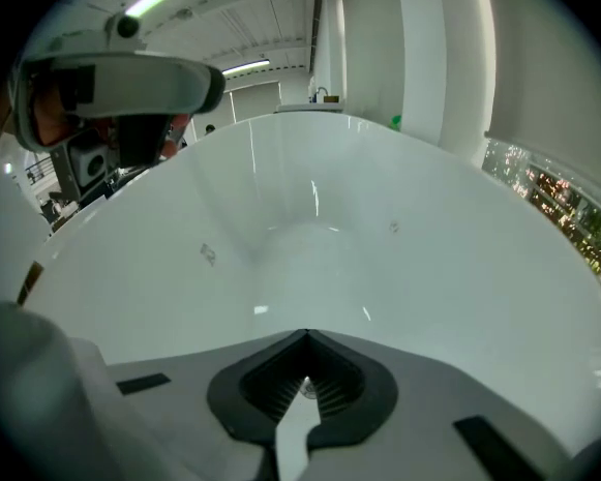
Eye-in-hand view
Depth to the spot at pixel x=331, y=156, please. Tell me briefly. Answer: 0.675 meters.
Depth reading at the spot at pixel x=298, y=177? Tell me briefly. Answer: Around 0.730 meters.
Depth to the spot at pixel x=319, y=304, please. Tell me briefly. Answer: Somewhere near 0.511 meters.
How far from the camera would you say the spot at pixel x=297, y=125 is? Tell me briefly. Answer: The depth is 0.682 meters.
